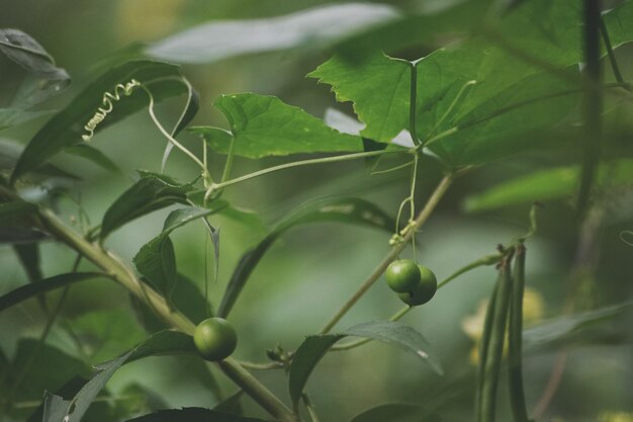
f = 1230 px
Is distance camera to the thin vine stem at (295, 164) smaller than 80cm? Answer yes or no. yes
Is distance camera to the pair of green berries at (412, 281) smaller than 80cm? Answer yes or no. yes
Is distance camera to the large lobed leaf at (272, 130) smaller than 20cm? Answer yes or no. no
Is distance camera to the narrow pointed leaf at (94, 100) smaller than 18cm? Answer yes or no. no
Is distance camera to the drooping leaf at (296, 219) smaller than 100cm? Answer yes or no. yes
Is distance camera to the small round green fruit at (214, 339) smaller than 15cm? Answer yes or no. no
